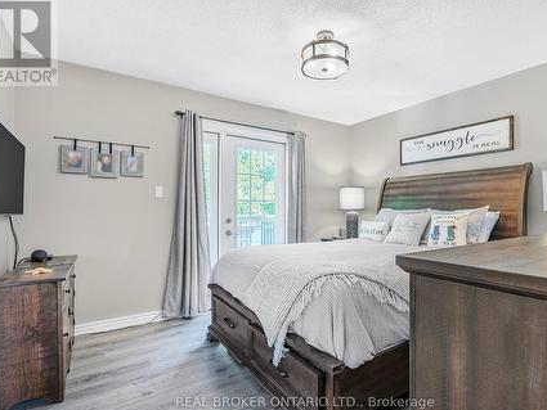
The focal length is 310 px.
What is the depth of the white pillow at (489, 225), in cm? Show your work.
Edge pixels: (493, 211), (483, 242)
Real size ≈ 30.5 cm
Size in the image = sqrt((493 - 483)^2 + (242 - 211)^2) = 33 px
Distance = focal length * real size / size in the image = 310 * 30.5 / 33 = 286.5 cm
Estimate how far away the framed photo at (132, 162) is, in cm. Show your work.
Edge pixels: (130, 151), (130, 177)
Real size ≈ 26.7 cm
Size in the image = 177 - 151 = 26 px
Distance = focal length * real size / size in the image = 310 * 26.7 / 26 = 318.3 cm
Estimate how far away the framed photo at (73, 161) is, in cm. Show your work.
Edge pixels: (68, 144), (68, 174)
Real size ≈ 26.8 cm
Size in the image = 174 - 144 = 30 px
Distance = focal length * real size / size in the image = 310 * 26.8 / 30 = 276.9 cm
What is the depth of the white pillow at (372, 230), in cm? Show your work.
Edge pixels: (359, 230), (388, 230)
Real size ≈ 33.5 cm
Size in the image = 388 - 359 = 29 px
Distance = focal length * real size / size in the image = 310 * 33.5 / 29 = 358.1 cm
